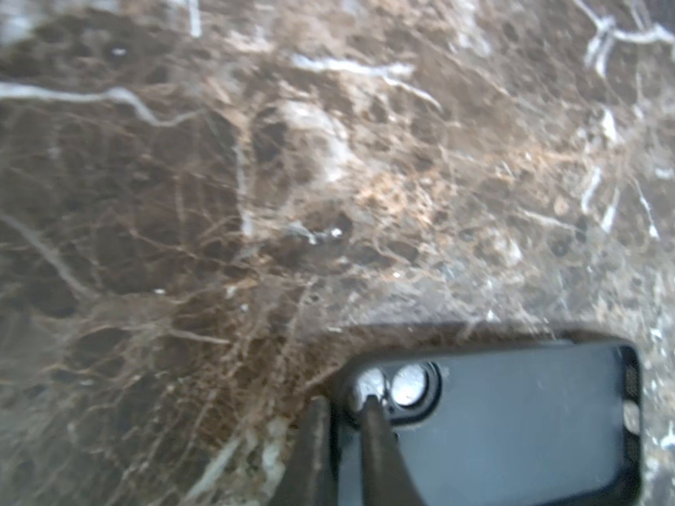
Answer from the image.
(1) Between the spot at pixel [616, 119] and the spot at pixel [237, 63], which is at greater depth?
Solution: Probably the spot at pixel [616, 119].
(2) Next: the spot at pixel [62, 57] or the spot at pixel [636, 464], which is closer to the camera?
Solution: Should be the spot at pixel [62, 57].
(3) Kindly provide the distance between the spot at pixel [211, 346] and the spot at pixel [62, 57].
Solution: Around 9.0 cm, point to point.
(4) Estimate depth: the spot at pixel [253, 324].
Solution: Maybe 9.4 cm.
(5) Calculate the distance from the spot at pixel [237, 63] to the spot at pixel [45, 481].
Solution: It's about 12.8 cm.
